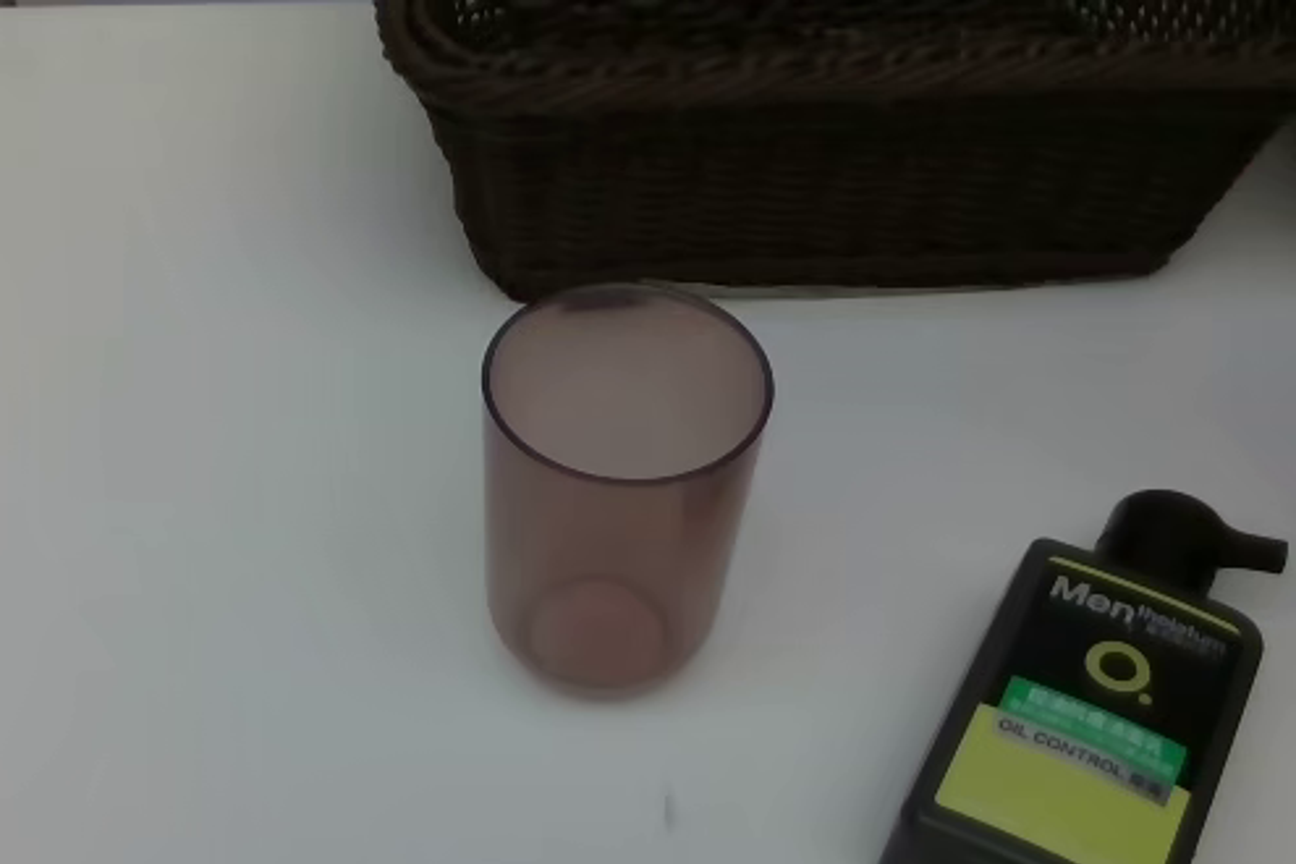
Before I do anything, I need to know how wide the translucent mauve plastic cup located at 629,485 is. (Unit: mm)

It's about 65 millimetres across.

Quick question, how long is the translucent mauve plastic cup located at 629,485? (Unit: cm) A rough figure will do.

close to 11 centimetres

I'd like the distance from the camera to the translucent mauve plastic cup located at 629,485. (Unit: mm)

Roughly 365 millimetres from the viewpoint.

